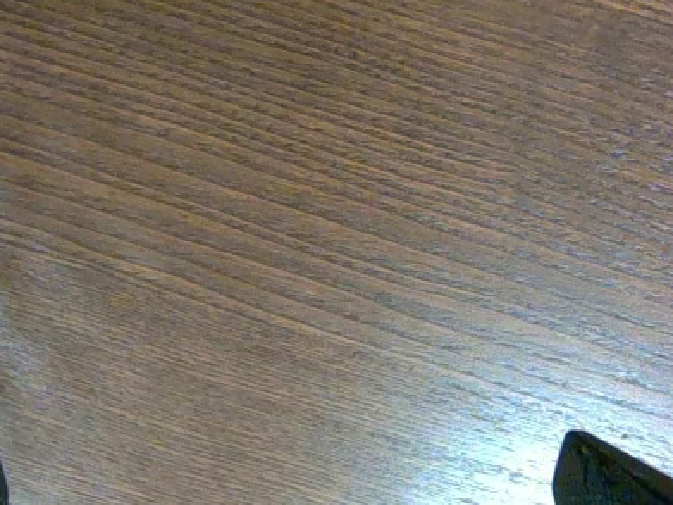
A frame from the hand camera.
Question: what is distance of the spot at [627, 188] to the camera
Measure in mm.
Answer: 156 mm

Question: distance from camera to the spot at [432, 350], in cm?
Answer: 16.7 cm

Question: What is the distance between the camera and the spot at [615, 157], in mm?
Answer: 153 mm

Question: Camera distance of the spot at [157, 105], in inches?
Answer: 5.8 in

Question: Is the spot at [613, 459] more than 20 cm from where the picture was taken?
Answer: No

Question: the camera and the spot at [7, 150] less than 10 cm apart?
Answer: No

